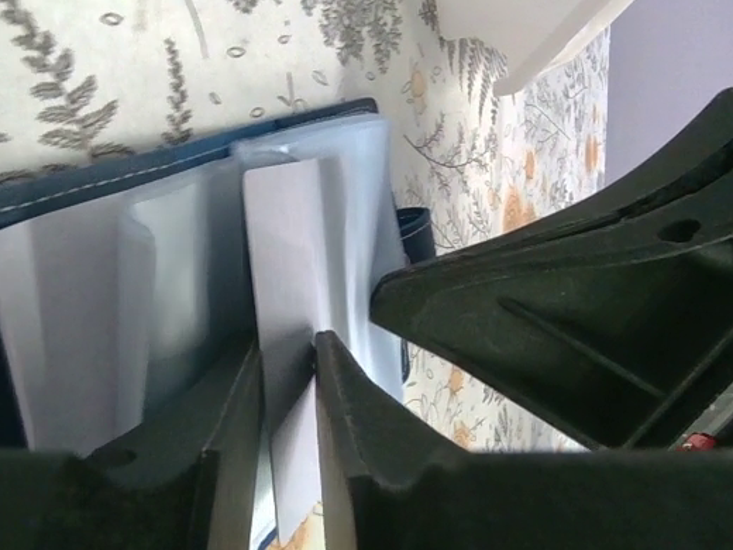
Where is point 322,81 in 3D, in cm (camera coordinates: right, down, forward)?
(-1.3, -5.7, 17.7)

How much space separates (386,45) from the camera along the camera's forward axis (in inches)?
8.44

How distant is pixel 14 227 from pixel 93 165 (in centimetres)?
2.2

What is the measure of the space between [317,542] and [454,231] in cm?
15.1

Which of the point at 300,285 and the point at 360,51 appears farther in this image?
the point at 360,51

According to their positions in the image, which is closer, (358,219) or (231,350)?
(231,350)

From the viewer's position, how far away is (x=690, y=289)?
168 millimetres

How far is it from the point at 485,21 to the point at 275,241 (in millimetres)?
160

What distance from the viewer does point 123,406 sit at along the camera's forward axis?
0.363 feet

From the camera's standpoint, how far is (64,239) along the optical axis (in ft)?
0.321

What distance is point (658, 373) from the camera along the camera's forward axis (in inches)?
6.79

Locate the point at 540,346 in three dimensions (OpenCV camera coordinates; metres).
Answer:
(0.048, 0.020, 0.176)

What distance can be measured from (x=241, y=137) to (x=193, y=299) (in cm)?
4.4

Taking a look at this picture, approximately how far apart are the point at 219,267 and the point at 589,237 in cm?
10.0

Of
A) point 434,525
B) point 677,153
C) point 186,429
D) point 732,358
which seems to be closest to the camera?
point 434,525

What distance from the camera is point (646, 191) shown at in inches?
7.01

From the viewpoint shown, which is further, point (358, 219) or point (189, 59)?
point (358, 219)

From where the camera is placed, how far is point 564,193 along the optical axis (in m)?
0.503

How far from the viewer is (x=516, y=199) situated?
0.376 metres

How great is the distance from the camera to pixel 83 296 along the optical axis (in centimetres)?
10.2

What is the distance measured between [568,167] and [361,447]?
0.480 m

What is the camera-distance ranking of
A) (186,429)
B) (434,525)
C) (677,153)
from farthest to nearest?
(677,153) > (186,429) > (434,525)

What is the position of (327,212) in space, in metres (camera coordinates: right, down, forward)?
(-0.010, -0.015, 0.146)
